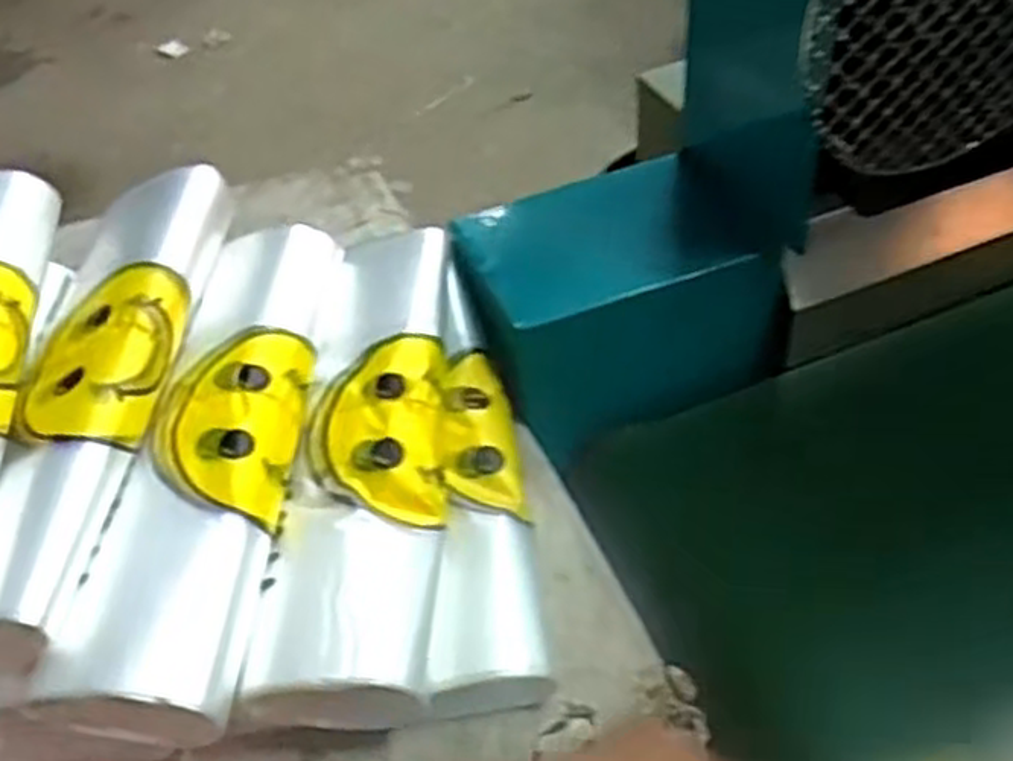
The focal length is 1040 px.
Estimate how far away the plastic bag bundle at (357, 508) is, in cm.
56.5
